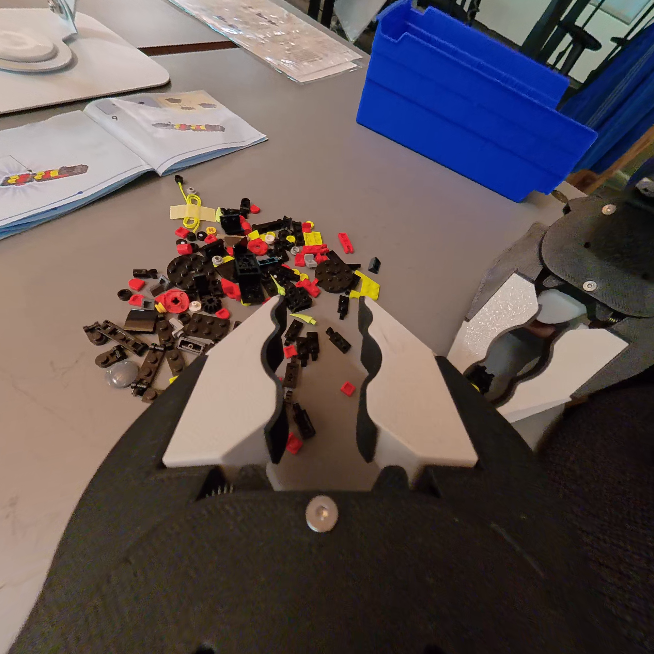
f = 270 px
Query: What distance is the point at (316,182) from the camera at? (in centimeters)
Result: 29.8 centimeters.
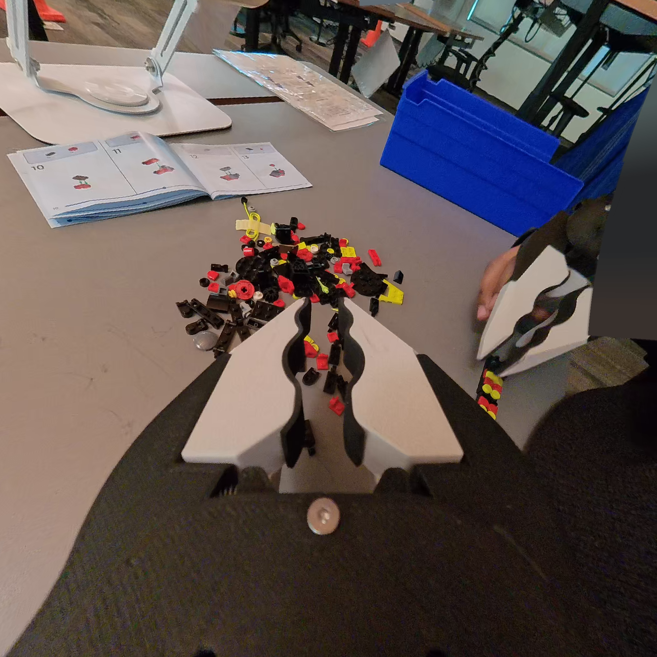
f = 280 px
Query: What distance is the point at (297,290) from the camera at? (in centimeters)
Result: 24.4 centimeters.
